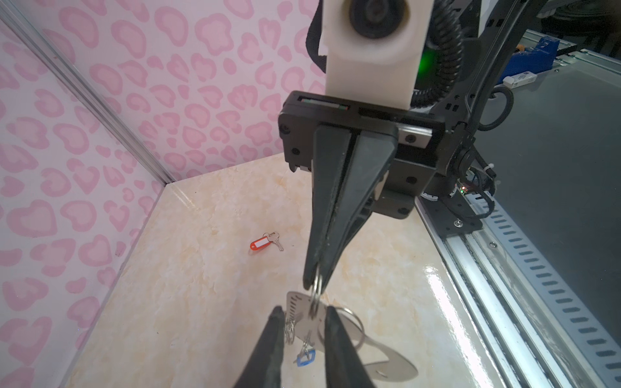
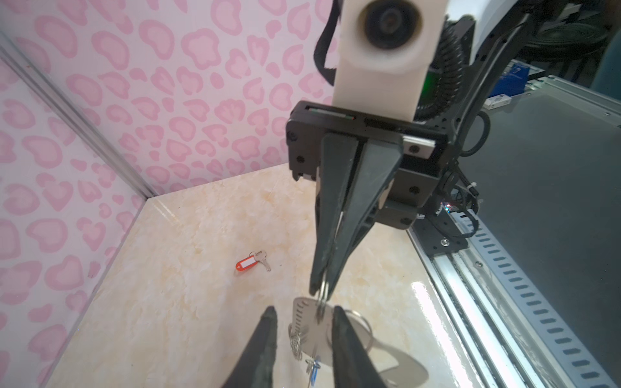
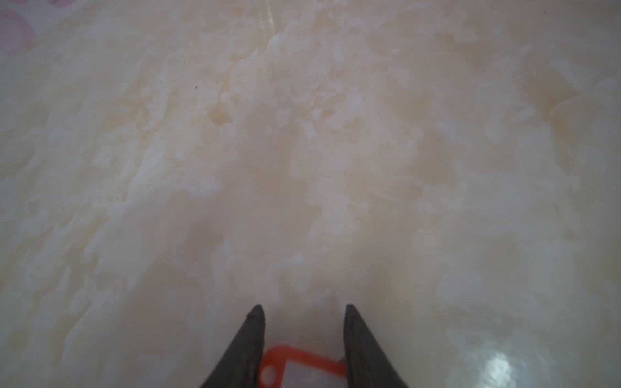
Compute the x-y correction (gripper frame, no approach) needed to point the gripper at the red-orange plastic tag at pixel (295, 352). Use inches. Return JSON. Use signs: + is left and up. {"left_in": 0.1, "up_in": -0.5}
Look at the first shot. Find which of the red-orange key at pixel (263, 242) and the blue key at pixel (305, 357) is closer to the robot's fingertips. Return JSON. {"answer": "blue key"}
